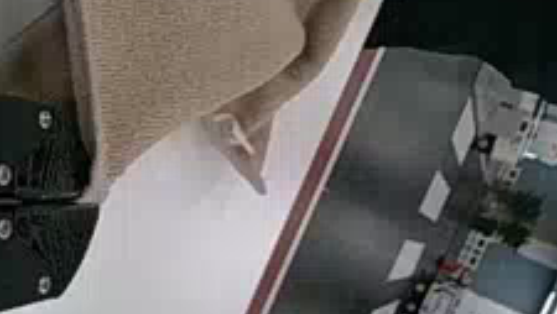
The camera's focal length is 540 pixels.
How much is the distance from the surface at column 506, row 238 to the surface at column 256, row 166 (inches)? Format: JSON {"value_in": 570.1}
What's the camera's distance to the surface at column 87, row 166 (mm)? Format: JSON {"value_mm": 242}
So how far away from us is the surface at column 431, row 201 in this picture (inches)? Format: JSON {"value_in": 272.7}
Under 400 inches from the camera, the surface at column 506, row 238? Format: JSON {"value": false}
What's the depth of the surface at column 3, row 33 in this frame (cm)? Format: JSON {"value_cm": 19.9}
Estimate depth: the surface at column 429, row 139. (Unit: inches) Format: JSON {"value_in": 210.8}
